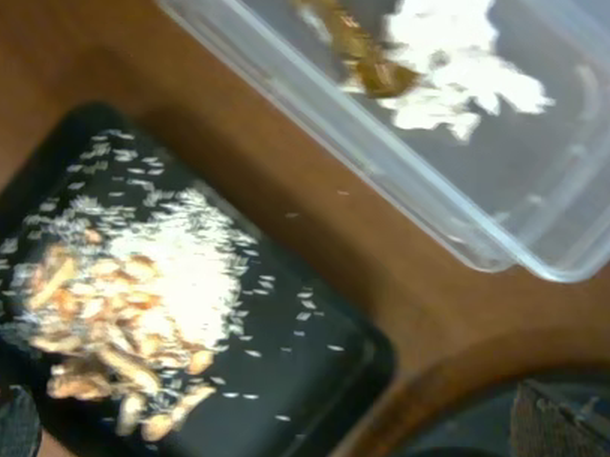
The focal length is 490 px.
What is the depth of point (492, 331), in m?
0.348
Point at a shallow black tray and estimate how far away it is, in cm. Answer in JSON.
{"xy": [242, 456], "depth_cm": 34.4}
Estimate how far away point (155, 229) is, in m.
0.345
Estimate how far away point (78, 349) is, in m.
0.337
